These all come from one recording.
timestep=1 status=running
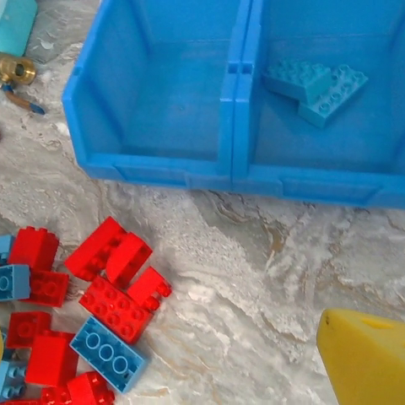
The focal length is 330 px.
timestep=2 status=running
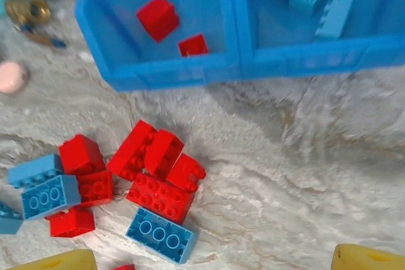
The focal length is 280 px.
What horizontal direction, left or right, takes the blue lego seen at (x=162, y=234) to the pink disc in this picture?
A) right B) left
B
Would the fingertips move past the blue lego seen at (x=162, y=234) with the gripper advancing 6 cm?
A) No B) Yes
A
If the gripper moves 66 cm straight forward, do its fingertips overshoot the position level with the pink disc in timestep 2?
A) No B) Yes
B
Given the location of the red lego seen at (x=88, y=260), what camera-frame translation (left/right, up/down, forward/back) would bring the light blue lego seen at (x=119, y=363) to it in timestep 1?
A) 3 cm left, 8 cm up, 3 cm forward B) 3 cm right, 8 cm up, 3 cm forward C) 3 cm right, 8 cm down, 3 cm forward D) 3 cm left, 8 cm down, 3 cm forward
A
